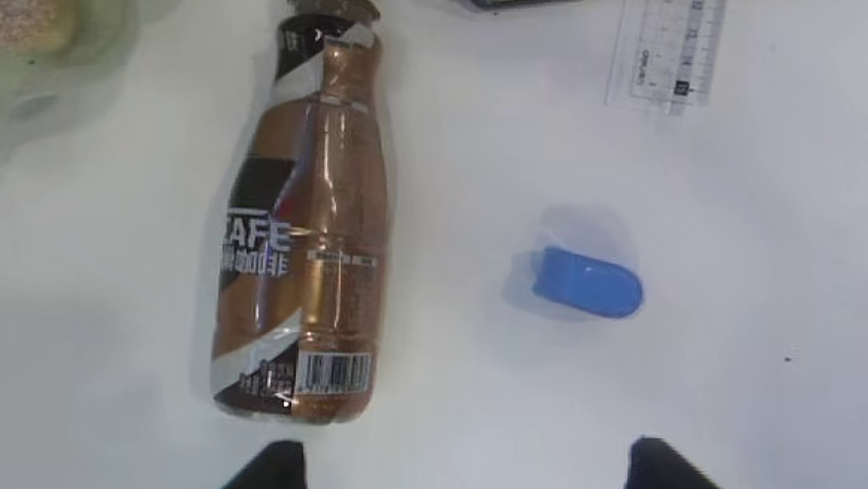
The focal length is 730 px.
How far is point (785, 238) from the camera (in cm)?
28.3
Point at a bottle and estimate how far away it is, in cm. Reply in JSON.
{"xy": [308, 217], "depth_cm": 24.1}
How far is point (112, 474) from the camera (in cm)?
30.9
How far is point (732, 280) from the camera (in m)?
0.285
